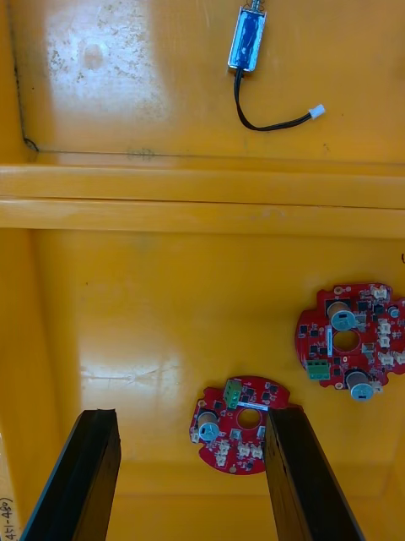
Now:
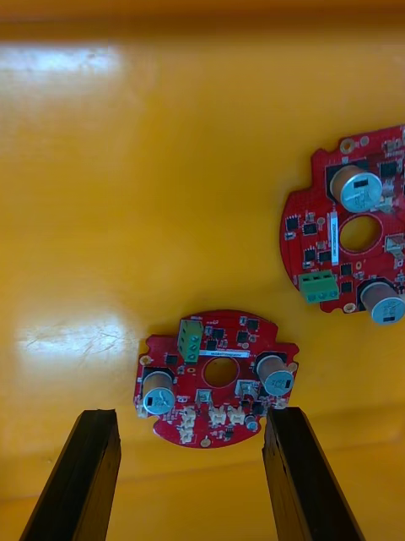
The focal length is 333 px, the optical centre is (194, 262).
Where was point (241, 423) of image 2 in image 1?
[259, 457]
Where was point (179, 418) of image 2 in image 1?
[217, 447]
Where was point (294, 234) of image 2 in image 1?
[304, 335]
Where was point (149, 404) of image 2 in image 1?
[203, 432]
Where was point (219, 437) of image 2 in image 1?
[243, 467]
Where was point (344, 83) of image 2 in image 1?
[338, 256]
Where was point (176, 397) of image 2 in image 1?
[219, 431]
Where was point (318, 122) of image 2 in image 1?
[322, 274]
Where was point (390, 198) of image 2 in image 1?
[364, 322]
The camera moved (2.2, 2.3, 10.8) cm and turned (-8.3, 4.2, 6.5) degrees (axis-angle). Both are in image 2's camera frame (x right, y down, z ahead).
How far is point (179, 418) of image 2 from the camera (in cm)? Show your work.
In image 1: (217, 447)
Lens distortion: small
Without the rotation = (217, 447) rotated by (8.3, -4.2, -6.5) degrees = (209, 386)
Parallax in y = 386 - 418 = -32 px
Pixels from centre = 386 - 262 = 124 px
Depth = (focal length × move down - pixels from centre × move ahead) / parallax = (333 × 2.3 - 124 × 10.8) / (-32) = (765.9 - 1339.2) / (-32) = -573.3 / (-32) = 17.9 cm
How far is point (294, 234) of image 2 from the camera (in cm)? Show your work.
In image 1: (304, 335)
Lens distortion: small
Without the rotation = (304, 335) rotated by (8.3, -4.2, -6.5) degrees = (280, 274)
Parallax in y = 274 - 234 = 40 px
Pixels from centre = 274 - 262 = 12 px
Depth = (focal length × move down - pixels from centre × move ahead) / parallax = (333 × 2.3 - 12 × 10.8) / 40 = (765.9 - 129.6) / 40 = 636.3 / 40 = 15.9 cm
